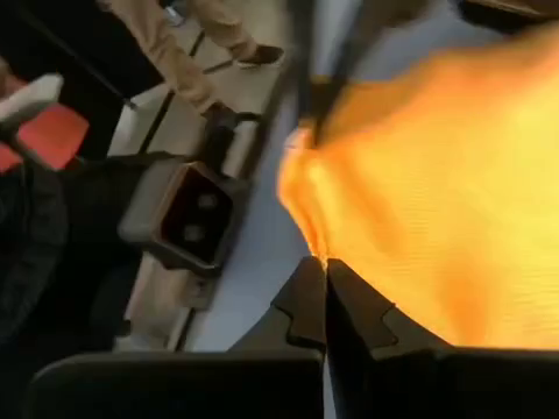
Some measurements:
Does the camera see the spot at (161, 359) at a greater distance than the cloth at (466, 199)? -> no
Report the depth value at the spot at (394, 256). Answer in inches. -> It's 6.3 in away.
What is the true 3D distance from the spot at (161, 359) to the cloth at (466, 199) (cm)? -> The distance is about 15.1 cm.
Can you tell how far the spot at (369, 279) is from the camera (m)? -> Maybe 0.158 m.
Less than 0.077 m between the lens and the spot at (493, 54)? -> no
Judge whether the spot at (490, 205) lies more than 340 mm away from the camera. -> no
